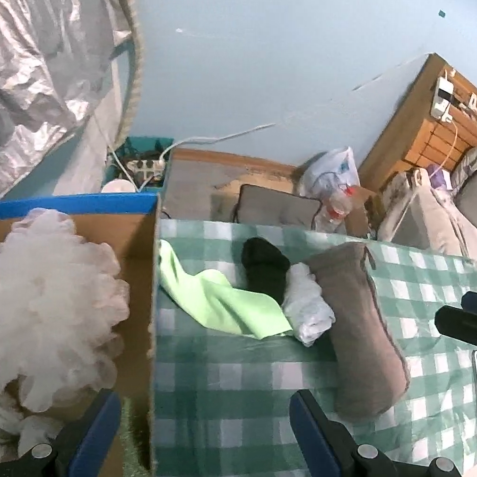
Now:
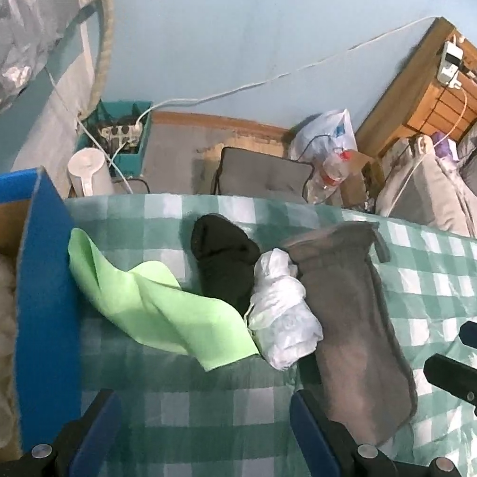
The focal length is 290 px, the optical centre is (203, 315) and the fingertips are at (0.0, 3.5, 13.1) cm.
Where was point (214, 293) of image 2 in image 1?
[260, 290]
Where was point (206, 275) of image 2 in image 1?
[252, 280]
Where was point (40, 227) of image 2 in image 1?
[155, 234]
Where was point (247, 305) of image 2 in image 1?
[282, 299]
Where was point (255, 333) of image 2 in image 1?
[289, 318]
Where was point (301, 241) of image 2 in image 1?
[318, 256]
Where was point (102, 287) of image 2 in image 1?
[180, 284]
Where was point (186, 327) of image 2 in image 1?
[243, 312]
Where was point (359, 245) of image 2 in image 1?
[358, 258]
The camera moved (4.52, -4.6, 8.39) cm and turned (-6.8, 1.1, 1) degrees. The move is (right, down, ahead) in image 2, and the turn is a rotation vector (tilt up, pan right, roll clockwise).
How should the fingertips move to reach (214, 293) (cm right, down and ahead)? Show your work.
In image 1: (260, 290)
Lens distortion: small
Corrected for the turn = (260, 290) rotated by (6.8, -1.1, -1) degrees = (254, 254)
Shift in x = 254 - 214 = 40 px
Pixels from centre = 254 - 203 = 51 px
Depth = (focal length * move right - pixels from centre * move ahead) / shift = (290 * 4.52 - 51 * 8.39) / 40 = (1310.8 - 427.89) / 40 = 882.91 / 40 = 22.1 cm
Right of the camera = (x - centre x) * depth / focal length = (214 - 203) * 22.1 / 290 = 0.8 cm
Down from the camera = (y - centre y) * depth / focal length = (293 - 315) * 22.1 / 290 = -1.7 cm
Offset = (right, down, depth) - fingertips = (0.8, -1.7, 22.1) - (0.0, 3.5, 13.1) = (0.8, -5.2, 9.0) cm
If I closed now, would that point be between the fingertips? no
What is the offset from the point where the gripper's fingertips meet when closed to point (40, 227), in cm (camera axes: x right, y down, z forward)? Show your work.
In image 1: (155, 234)
Lens distortion: too large to triangulate
Depth by eye ≈ 13.3 cm
Right of the camera ≈ -8.8 cm
Down from the camera ≈ -4.8 cm
Offset = (right, down, depth) - fingertips = (-8.8, -4.8, 13.3) - (0.0, 3.5, 13.1) = (-8.8, -8.3, 0.2) cm
If I closed now, would that point be between the fingertips? no
